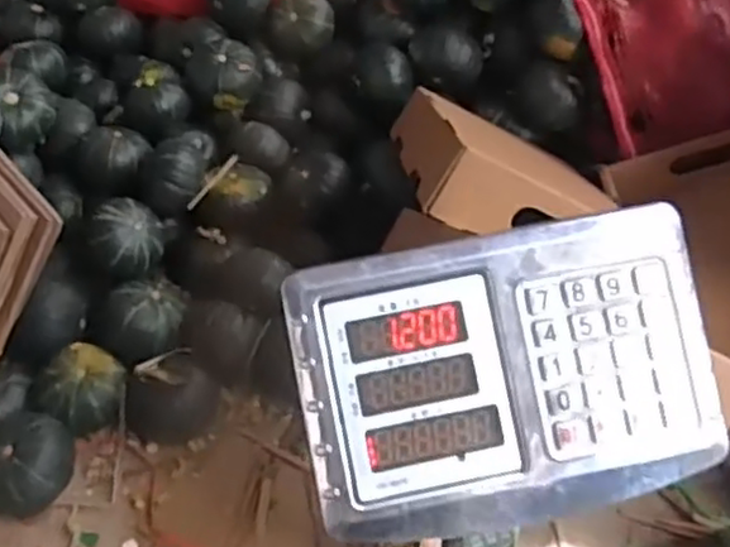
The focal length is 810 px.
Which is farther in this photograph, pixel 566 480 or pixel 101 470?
pixel 101 470

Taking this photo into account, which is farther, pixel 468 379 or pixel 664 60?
pixel 664 60

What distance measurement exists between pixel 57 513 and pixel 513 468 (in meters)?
0.523

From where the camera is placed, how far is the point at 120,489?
82.0cm

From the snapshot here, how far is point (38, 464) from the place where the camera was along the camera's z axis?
2.513 feet

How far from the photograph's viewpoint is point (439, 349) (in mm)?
480

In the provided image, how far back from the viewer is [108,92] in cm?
109.5

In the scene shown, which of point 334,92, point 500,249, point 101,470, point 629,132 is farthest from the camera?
point 334,92

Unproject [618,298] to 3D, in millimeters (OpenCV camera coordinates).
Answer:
(147, 14, 489)

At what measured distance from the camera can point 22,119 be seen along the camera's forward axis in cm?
94.7

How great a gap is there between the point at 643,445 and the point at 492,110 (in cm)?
61.0

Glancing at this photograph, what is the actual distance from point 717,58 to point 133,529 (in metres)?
0.776

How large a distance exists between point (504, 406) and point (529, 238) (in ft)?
0.324

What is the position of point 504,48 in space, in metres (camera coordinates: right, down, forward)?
(0.172, -0.282, 1.005)

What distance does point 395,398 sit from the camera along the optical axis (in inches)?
18.82

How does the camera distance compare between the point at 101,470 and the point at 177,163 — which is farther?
the point at 177,163

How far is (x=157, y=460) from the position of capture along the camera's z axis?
2.770 ft

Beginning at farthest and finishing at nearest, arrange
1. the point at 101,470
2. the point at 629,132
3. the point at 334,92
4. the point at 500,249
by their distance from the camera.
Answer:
the point at 334,92, the point at 629,132, the point at 101,470, the point at 500,249

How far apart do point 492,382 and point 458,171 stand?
0.255 meters

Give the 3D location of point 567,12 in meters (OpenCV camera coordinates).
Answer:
(0.233, -0.304, 0.933)

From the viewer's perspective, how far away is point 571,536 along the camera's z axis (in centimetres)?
78.5

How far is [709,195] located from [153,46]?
30.16 inches

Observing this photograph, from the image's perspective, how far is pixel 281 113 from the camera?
1.058m
